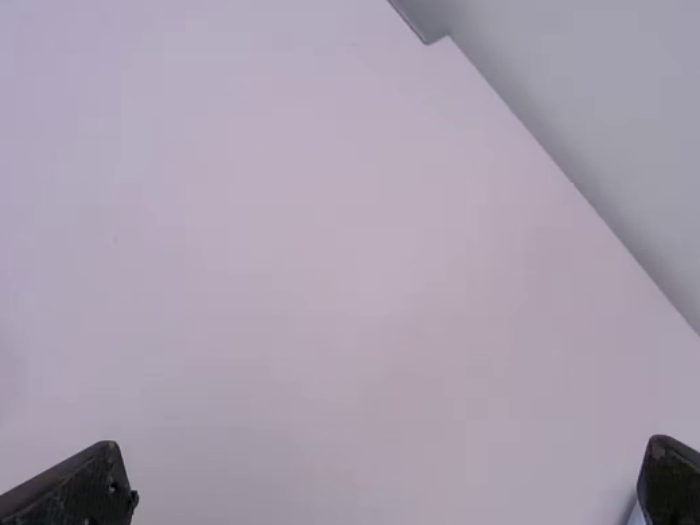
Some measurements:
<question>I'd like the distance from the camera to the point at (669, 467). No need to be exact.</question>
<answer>81 millimetres</answer>
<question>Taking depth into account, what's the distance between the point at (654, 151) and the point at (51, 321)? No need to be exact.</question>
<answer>412 millimetres</answer>
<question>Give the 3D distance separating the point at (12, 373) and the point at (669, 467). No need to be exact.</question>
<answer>237 millimetres</answer>
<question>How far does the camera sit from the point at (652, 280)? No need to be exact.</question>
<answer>425 millimetres</answer>
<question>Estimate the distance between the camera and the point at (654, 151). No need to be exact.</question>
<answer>393 millimetres</answer>
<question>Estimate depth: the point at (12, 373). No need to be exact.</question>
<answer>222 millimetres</answer>
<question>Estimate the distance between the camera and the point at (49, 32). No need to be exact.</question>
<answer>284 millimetres</answer>
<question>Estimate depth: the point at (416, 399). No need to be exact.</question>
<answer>293 millimetres</answer>
